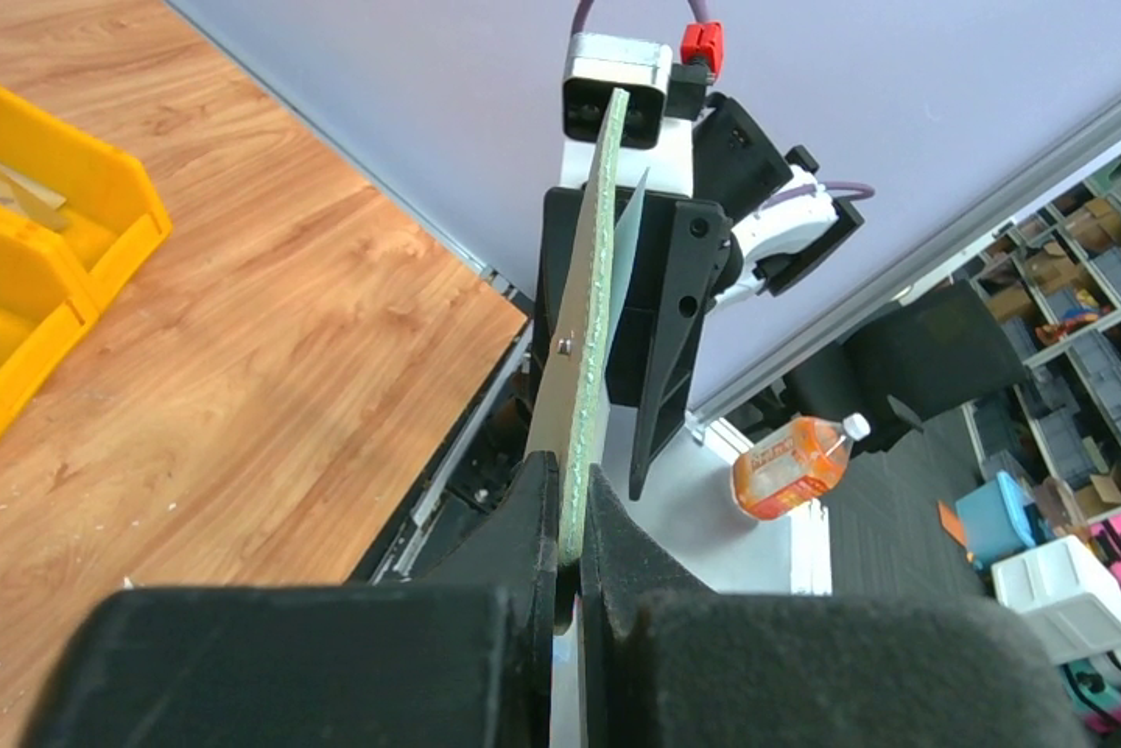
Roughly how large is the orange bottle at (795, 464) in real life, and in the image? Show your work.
Actual span: about 20.5 cm
Edges: (738, 503), (863, 419)
Span in the image = sqrt((863 - 738)^2 + (503 - 419)^2) = 151 px
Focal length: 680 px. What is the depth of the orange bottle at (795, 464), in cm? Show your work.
Distance = focal length * actual span / span in the image = 680 * 20.5 / 151 = 92.3 cm
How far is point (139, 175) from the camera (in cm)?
54.6
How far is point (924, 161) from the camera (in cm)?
73.8
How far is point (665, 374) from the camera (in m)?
0.267
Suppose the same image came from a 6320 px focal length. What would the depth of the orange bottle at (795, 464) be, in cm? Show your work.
Distance = focal length * actual span / span in the image = 6320 * 20.5 / 151 = 858.0 cm
